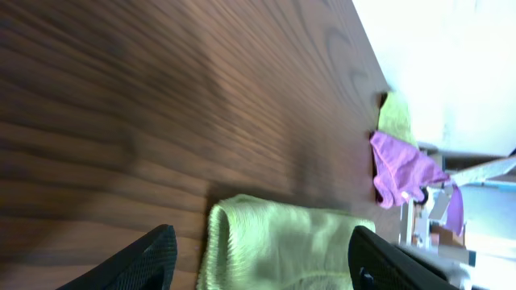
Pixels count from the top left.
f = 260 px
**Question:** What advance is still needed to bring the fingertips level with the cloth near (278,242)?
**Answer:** ~7.4 centimetres

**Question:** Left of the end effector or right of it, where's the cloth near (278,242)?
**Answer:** right

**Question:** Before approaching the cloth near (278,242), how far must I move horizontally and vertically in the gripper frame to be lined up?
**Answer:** right: 1.5 centimetres, then down: 8.1 centimetres

